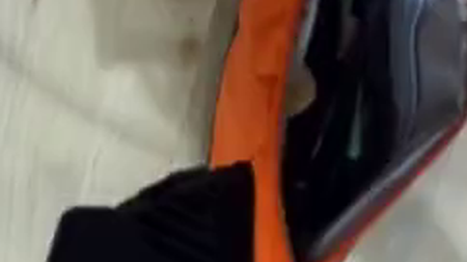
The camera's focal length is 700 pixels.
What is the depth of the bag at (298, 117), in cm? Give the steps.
Actual span ≈ 10.6 cm
Edge pixels: (219, 97), (436, 153)
Span in pixels = √((436 - 219)² + (153 - 97)²) = 224 px
Depth = focal length · actual span / span in pixels = 700 · 10.6 / 224 = 33.1 cm
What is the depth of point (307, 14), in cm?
29.0
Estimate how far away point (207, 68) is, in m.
0.386
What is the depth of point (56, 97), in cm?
38.1
